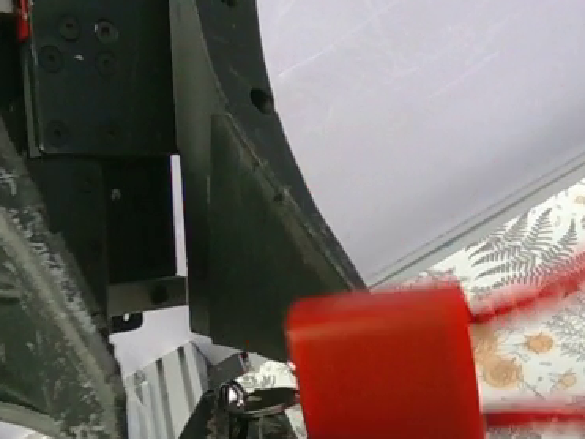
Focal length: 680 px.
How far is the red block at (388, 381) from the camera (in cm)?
12.0
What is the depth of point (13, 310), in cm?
12.0
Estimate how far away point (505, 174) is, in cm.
74.1
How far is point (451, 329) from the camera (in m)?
0.114
